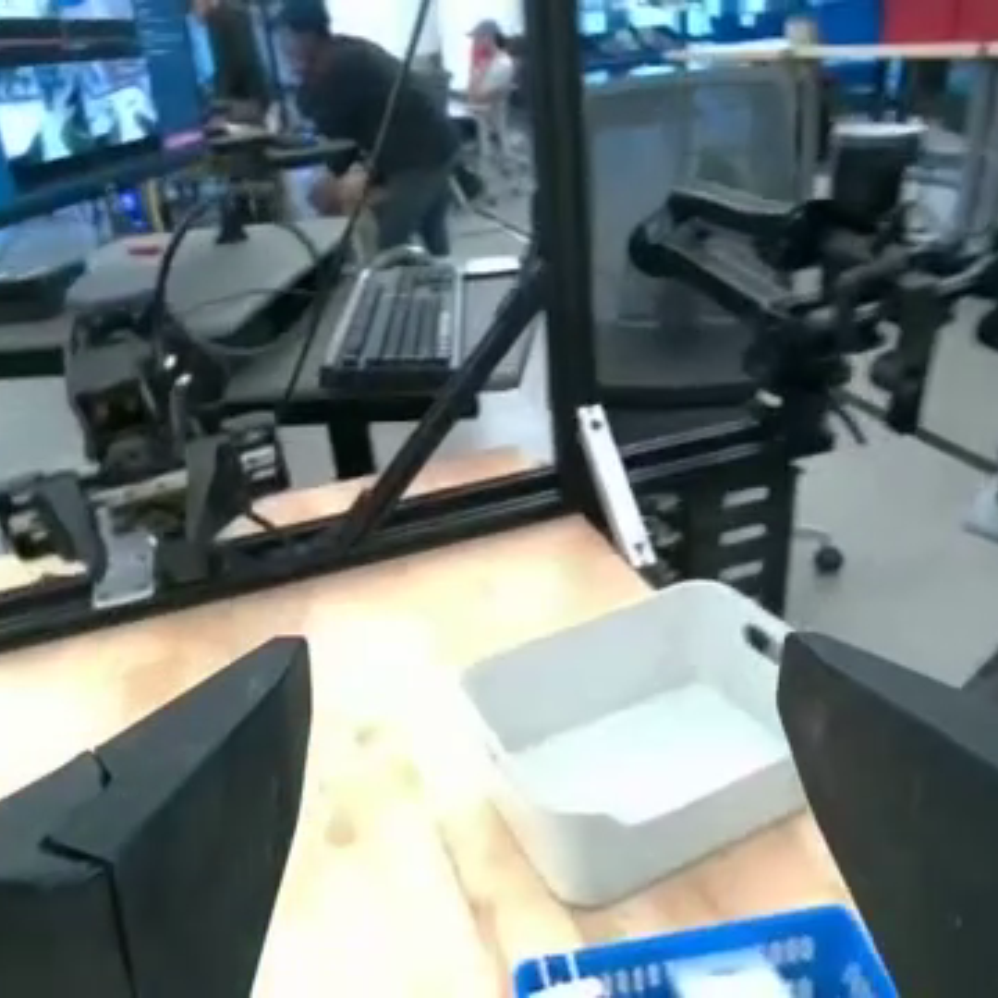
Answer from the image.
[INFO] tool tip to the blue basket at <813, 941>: 37 centimeters
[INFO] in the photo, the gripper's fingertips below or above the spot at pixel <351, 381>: below
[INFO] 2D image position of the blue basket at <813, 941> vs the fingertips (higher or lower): lower
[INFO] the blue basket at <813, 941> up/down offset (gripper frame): 26 centimeters down
